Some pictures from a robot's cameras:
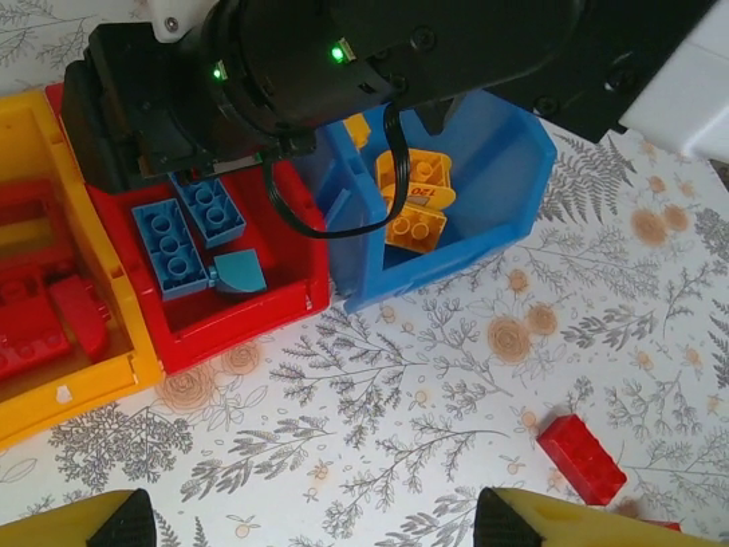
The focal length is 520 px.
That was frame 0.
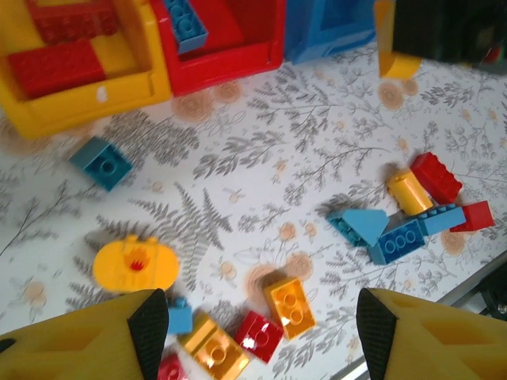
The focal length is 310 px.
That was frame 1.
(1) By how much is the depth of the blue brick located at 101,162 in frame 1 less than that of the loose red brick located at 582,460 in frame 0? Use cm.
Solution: 13.9 centimeters
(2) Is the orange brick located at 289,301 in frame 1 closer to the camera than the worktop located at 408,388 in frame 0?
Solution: yes
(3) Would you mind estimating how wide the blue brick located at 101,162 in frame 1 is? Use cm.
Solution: 4.1 centimeters
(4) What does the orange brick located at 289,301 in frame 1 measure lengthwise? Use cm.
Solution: 5.2 centimeters
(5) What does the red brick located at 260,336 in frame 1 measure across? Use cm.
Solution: 3.7 centimeters
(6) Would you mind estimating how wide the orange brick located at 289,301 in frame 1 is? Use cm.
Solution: 3.5 centimeters
